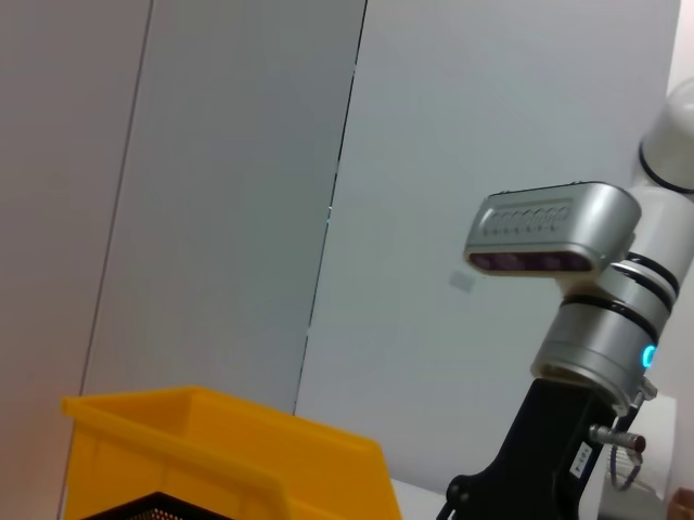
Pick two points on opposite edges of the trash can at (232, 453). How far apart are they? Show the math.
Real span ≈ 21.8 cm
Edges: (71, 453), (382, 453)
Span in pixels = 382 - 71 = 311 px
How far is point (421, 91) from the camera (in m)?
0.88
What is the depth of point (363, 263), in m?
0.90
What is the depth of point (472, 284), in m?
0.84
